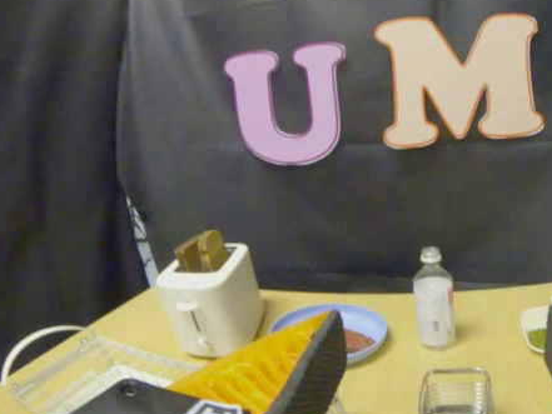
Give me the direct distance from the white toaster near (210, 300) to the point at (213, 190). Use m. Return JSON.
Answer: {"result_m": 0.472}
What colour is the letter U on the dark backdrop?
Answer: Light purple
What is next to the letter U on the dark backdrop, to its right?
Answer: The letter M is next to the U, on its right.
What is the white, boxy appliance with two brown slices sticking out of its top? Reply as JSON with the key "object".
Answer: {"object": "toaster"}
